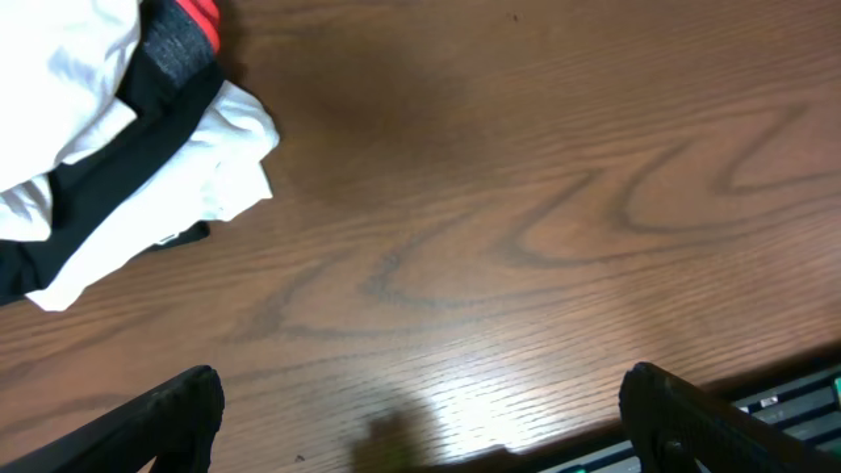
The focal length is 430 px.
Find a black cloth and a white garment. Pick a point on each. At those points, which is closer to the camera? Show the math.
Black cloth: pixel (92, 184), depth ≈ 25.5 cm
White garment: pixel (208, 183), depth ≈ 30.5 cm
Compare the depths: 25.5 < 30.5
Answer: black cloth
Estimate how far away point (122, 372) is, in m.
0.33
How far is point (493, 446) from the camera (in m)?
0.34
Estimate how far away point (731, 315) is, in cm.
35.7
